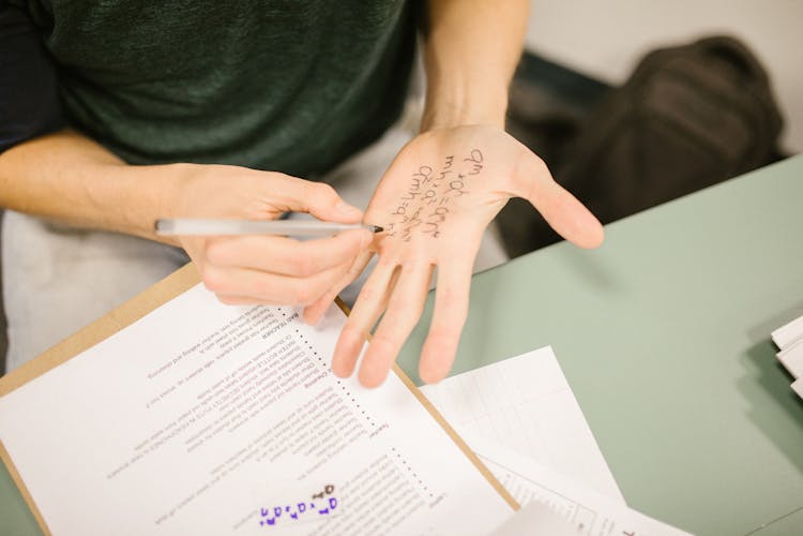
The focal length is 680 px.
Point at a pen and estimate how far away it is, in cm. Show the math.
Position in the image: (254, 226)
Edge pixels: (153, 226), (380, 228)
Size in the image = sqrt((380 - 153)^2 + (228 - 226)^2) = 227 px
Actual size: about 12.1 cm
Distance from the camera = focal length * actual size / size in the image = 680 * 12.1 / 227 = 36.2 cm
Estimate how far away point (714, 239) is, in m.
0.48
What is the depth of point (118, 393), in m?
0.41
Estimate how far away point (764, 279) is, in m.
0.46
